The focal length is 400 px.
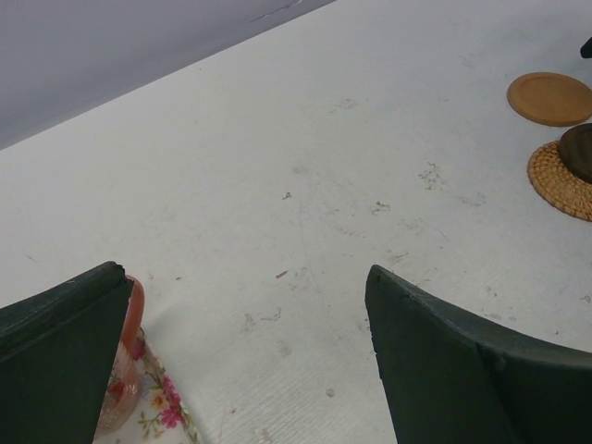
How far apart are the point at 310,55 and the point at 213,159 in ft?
0.74

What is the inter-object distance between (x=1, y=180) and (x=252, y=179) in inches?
11.98

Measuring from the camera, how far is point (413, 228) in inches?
15.70

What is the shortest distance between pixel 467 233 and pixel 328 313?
156 millimetres

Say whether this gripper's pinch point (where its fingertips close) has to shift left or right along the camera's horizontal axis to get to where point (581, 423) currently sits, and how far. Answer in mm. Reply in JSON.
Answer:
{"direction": "right", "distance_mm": 57}

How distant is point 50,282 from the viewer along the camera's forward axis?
1.203 feet

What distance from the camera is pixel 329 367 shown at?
32.3cm

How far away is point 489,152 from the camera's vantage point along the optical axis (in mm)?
454

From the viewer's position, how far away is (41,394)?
0.280 feet

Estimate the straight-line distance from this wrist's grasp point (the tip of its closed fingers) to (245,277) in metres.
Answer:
0.23

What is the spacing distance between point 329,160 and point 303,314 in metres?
0.18

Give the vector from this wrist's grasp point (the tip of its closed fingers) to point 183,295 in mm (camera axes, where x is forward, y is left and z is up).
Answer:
(211, 84, -49)

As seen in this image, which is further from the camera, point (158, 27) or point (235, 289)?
point (158, 27)

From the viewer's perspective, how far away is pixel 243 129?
1.586ft

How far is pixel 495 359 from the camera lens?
7.0 cm

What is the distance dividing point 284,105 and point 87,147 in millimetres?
251

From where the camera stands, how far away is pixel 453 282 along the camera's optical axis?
0.36 meters

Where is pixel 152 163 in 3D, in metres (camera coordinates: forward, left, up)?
(0.454, 0.168, 0.069)

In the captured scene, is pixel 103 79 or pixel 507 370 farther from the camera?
pixel 103 79

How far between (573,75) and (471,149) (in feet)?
0.62

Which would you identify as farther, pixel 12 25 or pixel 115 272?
pixel 12 25

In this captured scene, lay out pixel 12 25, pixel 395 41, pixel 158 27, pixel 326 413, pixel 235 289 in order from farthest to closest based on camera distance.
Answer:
pixel 395 41, pixel 158 27, pixel 12 25, pixel 235 289, pixel 326 413

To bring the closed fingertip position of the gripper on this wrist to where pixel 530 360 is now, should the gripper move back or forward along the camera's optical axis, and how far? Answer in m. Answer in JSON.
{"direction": "back", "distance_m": 0.081}

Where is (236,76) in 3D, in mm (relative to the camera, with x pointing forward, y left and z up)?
(545, 83, 200)

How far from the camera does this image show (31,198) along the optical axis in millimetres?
428

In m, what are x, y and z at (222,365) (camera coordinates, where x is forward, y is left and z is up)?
(0.323, 0.061, -0.118)

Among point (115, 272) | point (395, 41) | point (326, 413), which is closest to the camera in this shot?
point (115, 272)
